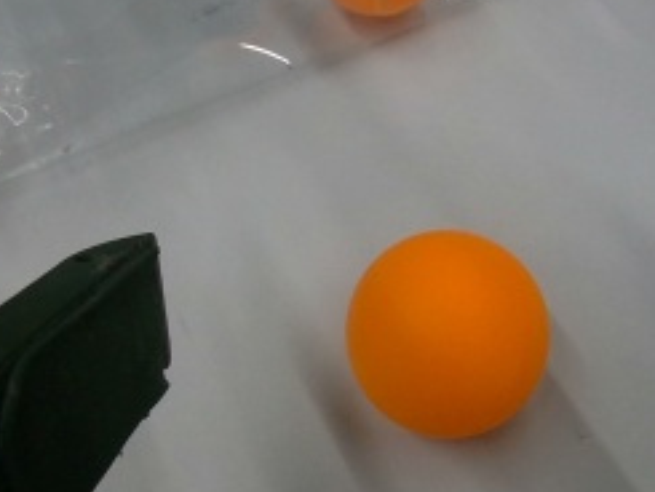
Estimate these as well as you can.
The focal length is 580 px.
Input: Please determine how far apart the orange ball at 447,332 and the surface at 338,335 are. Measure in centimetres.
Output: 4.2 cm
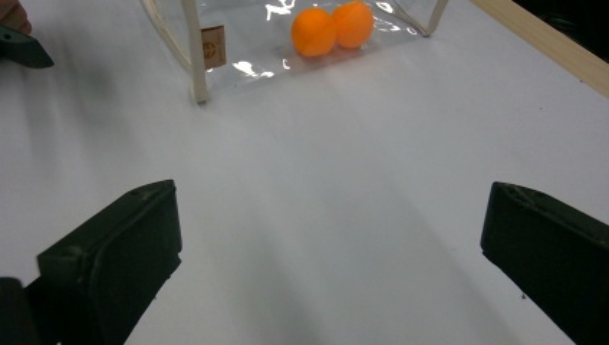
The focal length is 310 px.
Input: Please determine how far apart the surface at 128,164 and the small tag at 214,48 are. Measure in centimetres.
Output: 10.2 cm
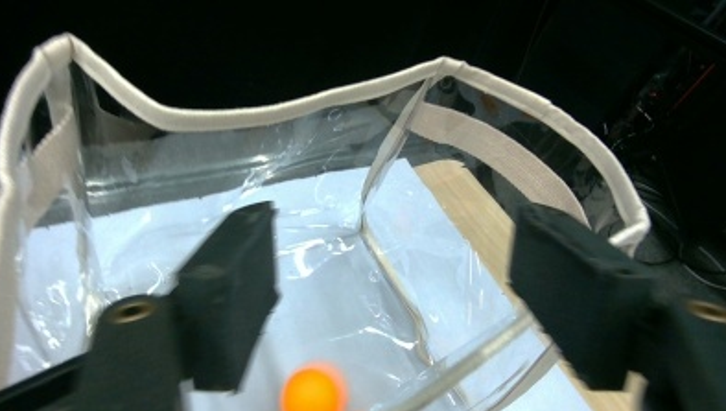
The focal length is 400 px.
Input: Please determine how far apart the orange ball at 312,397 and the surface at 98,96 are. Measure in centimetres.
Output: 22.3 cm
